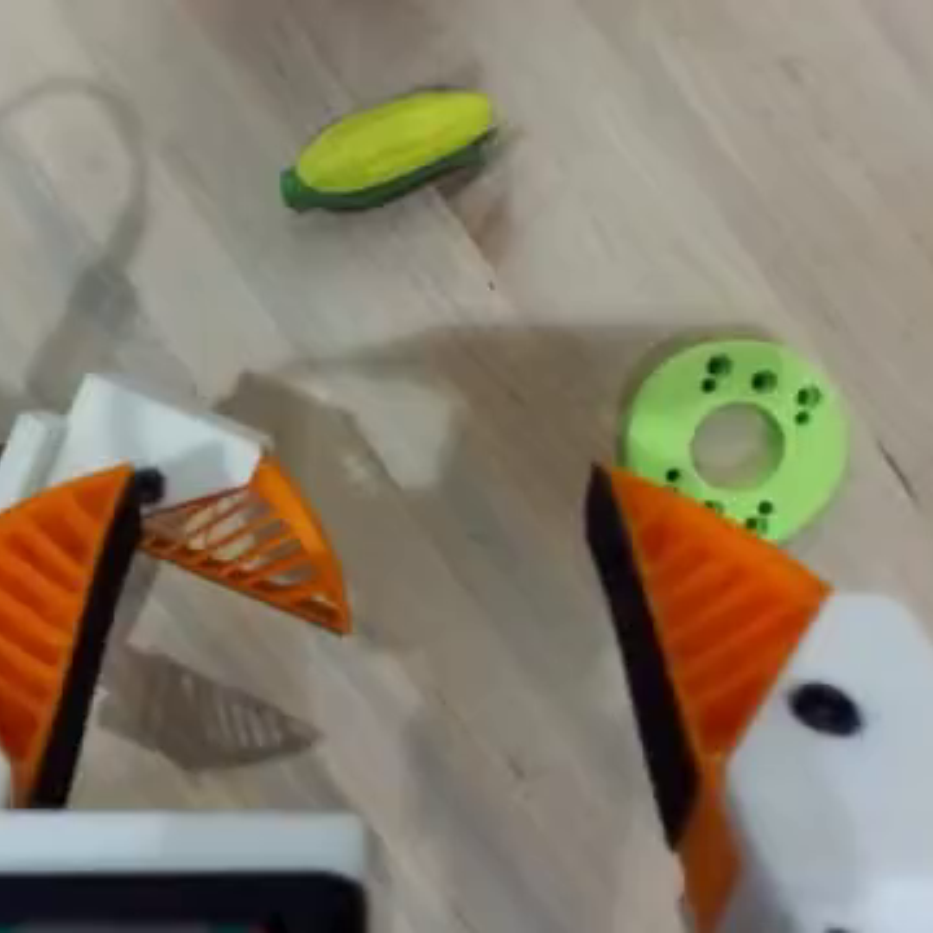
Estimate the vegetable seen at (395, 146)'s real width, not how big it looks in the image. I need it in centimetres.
3.8 centimetres
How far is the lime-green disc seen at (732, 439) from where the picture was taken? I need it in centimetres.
41.3 centimetres
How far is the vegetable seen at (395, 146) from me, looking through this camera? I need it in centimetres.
39.0 centimetres
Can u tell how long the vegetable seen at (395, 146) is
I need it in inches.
3.7 inches
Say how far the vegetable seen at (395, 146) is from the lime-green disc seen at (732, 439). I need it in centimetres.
19.2 centimetres
